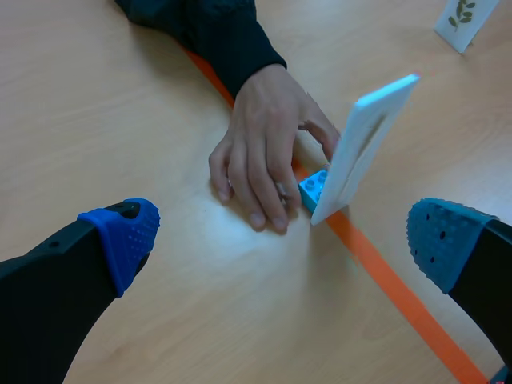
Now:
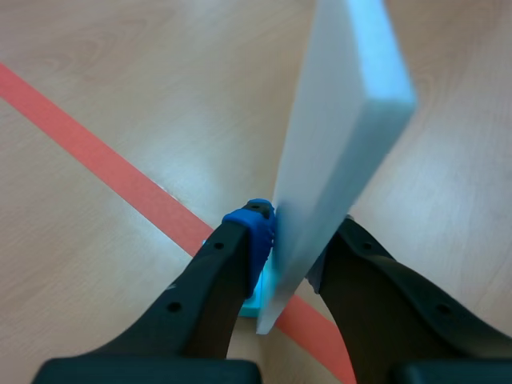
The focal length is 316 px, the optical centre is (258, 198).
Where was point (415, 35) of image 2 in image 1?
[488, 81]
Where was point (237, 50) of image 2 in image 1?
[350, 71]
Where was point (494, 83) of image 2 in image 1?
out of view
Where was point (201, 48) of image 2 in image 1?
[327, 65]
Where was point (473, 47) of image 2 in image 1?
out of view
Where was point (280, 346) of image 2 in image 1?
[336, 238]
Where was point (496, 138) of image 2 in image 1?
out of view
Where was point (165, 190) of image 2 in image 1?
hidden
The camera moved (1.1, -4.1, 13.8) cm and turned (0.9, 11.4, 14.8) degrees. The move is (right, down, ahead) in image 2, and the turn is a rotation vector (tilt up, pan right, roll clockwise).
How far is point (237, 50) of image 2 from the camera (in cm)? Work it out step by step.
Same point in image 1: (350, 71)
Lens distortion: small
Without the rotation = (350, 71) rotated by (-0.9, -11.4, -14.8) degrees = (252, 69)
Disparity in y = 69 − 50 = 19 px
Pixels from centre = 69 − 198 = -129 px
Depth = (focal length × move down − pixels from centre × move ahead) ÷ disparity = (316 × (-4.1) − (-129) × 13.8) ÷ 19 = (-1295.6 − (-1780.2)) ÷ 19 = 484.6 ÷ 19 = 25.5 cm
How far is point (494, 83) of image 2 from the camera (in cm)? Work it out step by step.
Same point in image 1: out of view, so can't triangulate
Estimated depth ≈ 27.1 cm
